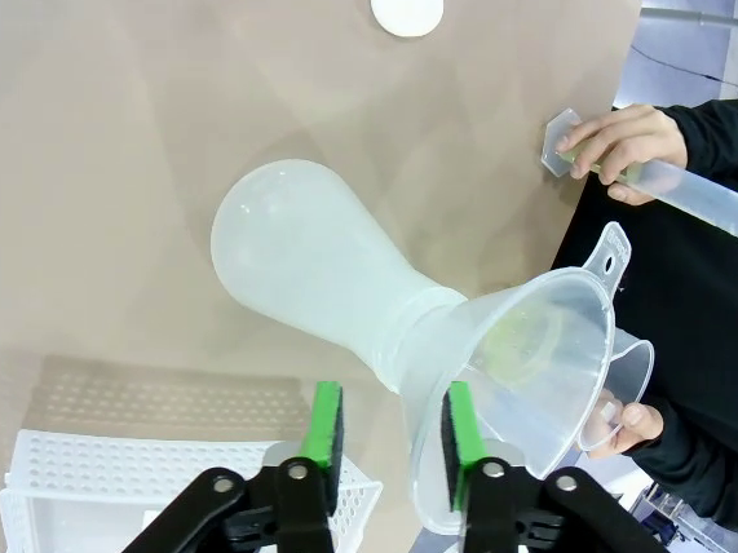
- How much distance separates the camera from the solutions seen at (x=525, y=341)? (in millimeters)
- About 170mm.
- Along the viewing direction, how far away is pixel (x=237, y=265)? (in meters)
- Depth: 0.28m.
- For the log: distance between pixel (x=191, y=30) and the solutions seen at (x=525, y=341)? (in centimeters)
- They're about 24cm apart.
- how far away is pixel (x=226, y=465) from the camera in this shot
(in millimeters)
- It's roughly 314mm from the lens.
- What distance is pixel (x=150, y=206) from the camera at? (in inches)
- Estimated at 10in.
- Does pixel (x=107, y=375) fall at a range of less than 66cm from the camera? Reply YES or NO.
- YES
